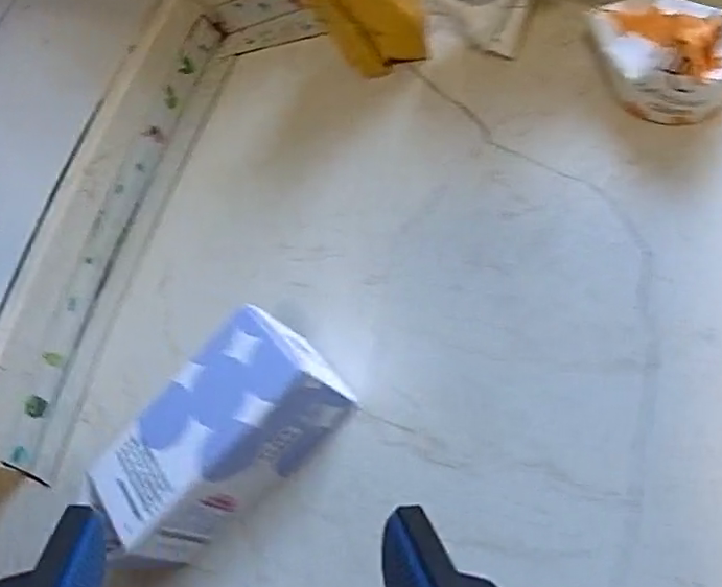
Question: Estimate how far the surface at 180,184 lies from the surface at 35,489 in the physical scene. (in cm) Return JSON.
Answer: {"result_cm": 16.4}

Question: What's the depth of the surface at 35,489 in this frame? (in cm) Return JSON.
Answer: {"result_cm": 26.1}

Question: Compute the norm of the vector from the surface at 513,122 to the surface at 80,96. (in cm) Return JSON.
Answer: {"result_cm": 20.3}

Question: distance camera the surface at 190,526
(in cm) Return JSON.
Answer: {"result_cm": 19.9}

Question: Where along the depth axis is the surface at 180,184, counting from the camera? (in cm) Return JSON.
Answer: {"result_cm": 30.1}

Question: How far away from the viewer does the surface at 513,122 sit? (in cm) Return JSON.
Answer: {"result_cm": 23.2}

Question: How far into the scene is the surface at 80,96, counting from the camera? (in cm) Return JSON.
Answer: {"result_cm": 28.4}

